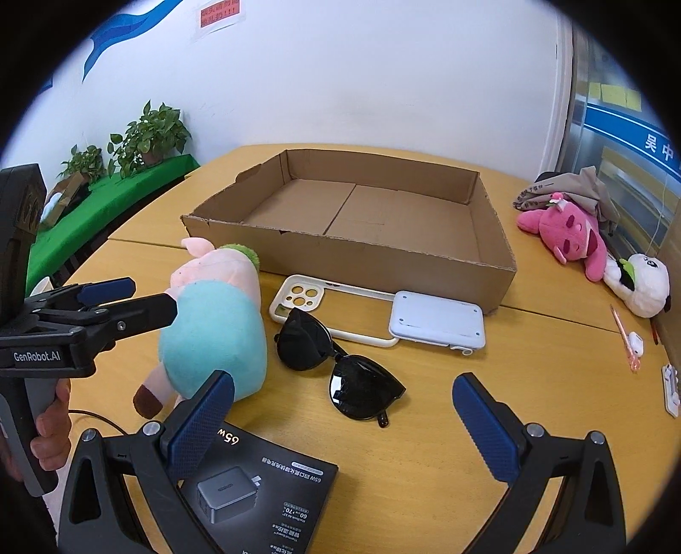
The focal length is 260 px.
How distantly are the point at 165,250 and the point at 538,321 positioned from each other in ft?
2.074

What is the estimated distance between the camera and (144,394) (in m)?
0.138

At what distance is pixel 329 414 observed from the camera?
0.714 ft

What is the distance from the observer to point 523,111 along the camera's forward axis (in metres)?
0.618

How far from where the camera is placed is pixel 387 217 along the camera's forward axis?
457 millimetres

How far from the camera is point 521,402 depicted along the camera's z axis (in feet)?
0.694

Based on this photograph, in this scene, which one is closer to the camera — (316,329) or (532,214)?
(316,329)

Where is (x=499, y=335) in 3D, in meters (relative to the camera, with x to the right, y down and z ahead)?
(0.192, 0.049, 0.277)

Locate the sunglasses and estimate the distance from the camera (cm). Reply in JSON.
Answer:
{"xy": [340, 362], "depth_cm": 22.9}

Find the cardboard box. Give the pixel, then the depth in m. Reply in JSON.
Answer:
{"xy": [374, 222], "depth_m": 0.443}

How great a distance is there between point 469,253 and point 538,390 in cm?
24.3

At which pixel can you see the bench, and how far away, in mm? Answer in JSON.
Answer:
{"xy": [425, 426], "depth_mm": 206}

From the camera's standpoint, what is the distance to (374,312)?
11.91 inches

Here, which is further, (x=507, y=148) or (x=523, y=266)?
(x=507, y=148)

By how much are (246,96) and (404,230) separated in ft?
3.294

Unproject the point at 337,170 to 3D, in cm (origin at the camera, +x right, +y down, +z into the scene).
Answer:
(-1.2, -28.5, 55.1)

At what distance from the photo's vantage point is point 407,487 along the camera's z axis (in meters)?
0.167

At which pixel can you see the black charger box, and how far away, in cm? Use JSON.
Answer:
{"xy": [259, 490], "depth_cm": 13.0}

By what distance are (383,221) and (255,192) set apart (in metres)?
0.257

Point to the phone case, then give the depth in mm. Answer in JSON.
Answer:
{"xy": [306, 301], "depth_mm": 312}

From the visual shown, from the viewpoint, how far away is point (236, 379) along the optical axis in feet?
0.578

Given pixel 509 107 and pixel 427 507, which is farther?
pixel 509 107
